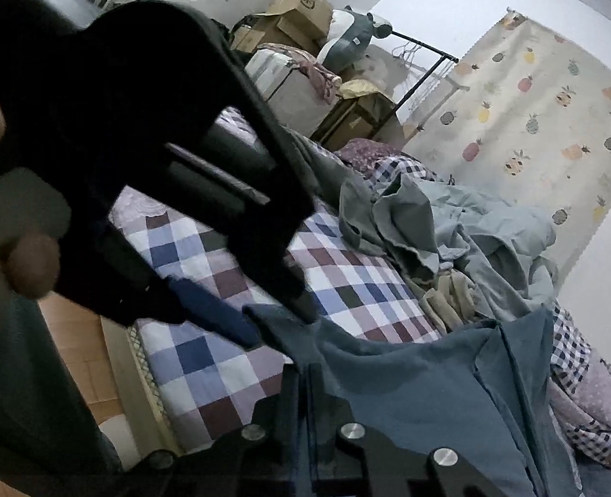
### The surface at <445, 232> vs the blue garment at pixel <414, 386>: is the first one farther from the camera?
yes

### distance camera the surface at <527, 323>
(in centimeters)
38.9

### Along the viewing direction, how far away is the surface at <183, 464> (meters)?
0.056

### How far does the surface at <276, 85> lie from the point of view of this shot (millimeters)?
1176

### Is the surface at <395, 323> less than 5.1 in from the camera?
no

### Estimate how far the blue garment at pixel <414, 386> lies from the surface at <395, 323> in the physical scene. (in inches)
2.9

